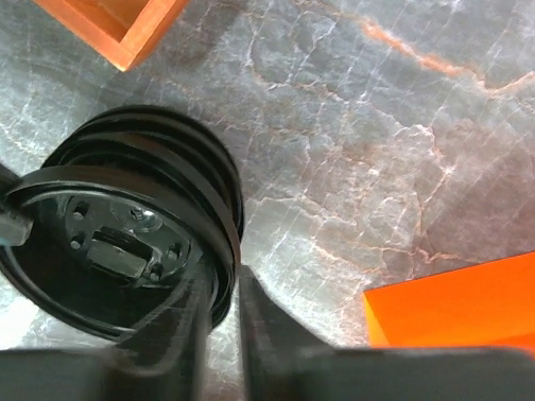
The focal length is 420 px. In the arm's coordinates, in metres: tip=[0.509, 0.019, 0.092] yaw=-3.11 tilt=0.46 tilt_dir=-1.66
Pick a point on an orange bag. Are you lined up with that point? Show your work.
Orange bag: pixel (475, 312)
Going straight down, the gripper lands at: (222, 275)
Error right in the picture ≈ 0.130 m
Error up in the picture ≈ -0.051 m
Picture right, in the arm's axes = (cos(yaw), sin(yaw)) = (cos(-3.11), sin(-3.11)) = (-1.000, -0.032)
Picture up, in the arm's axes = (-sin(yaw), cos(yaw)) = (0.032, -1.000)
Move = error right × picture right + error up × picture up = 0.130 × (-1.000, -0.032) + (-0.051) × (0.032, -1.000) = (-0.132, 0.047) m
Target = tip + move = (0.509, 0.019) + (-0.132, 0.047) = (0.377, 0.066) m
Distance to move = √((-0.132)² + 0.047²) = 0.140 m
Lined up (within 0.02 m)? 0.140 ≥ 0.02, so no
